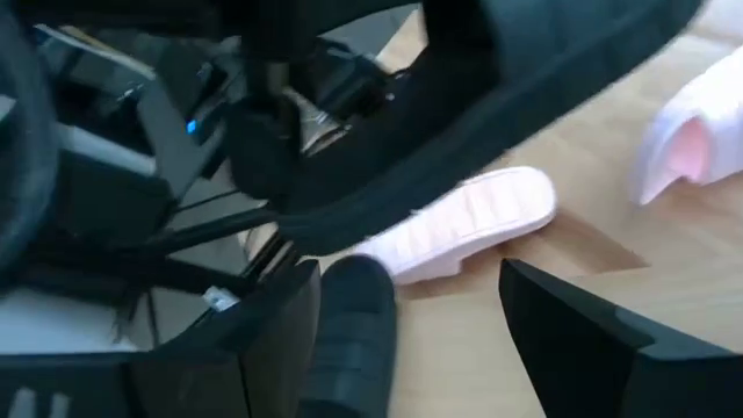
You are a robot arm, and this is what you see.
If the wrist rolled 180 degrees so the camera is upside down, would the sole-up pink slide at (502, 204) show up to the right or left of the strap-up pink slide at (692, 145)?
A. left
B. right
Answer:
B
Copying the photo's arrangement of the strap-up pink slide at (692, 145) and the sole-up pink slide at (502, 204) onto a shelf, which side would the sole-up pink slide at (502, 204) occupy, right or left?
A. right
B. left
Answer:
B
